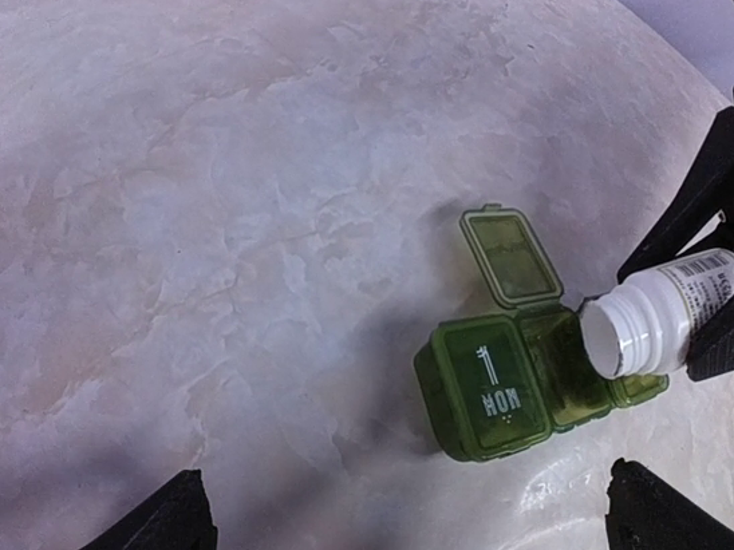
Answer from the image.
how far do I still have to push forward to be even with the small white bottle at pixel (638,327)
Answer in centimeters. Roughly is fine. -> 4
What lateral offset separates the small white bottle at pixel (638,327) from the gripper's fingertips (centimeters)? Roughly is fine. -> right: 6
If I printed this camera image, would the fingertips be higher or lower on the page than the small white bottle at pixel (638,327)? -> lower
